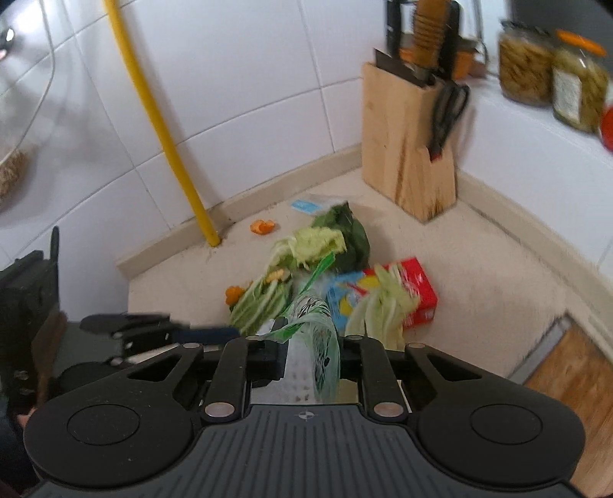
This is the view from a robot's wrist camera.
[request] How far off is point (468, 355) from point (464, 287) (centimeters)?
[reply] 8.5
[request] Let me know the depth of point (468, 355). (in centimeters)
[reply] 23.7
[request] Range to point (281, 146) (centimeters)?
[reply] 44.9
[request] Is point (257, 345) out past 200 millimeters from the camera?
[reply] no
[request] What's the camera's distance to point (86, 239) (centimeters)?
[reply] 38.0
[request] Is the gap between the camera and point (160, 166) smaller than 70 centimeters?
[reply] yes
